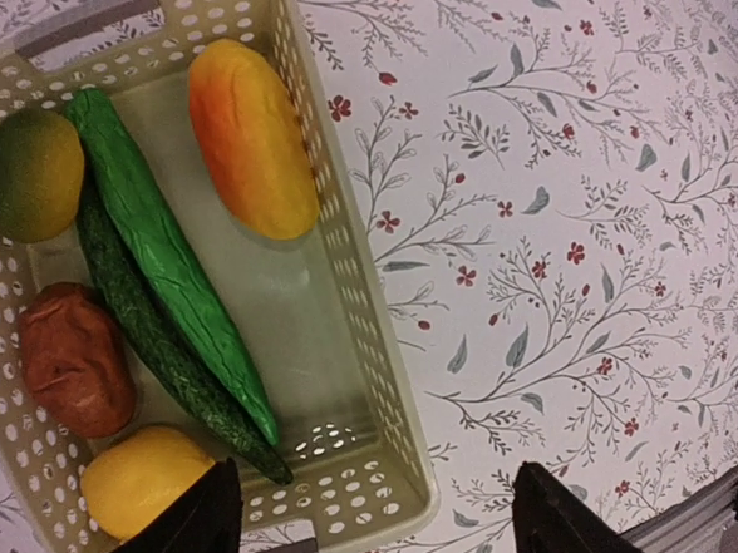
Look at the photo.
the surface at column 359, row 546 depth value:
177 mm
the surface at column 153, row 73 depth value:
217 mm
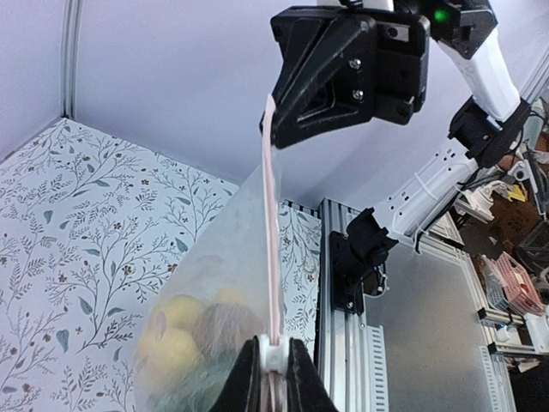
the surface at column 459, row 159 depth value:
383 mm
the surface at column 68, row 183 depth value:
474 mm
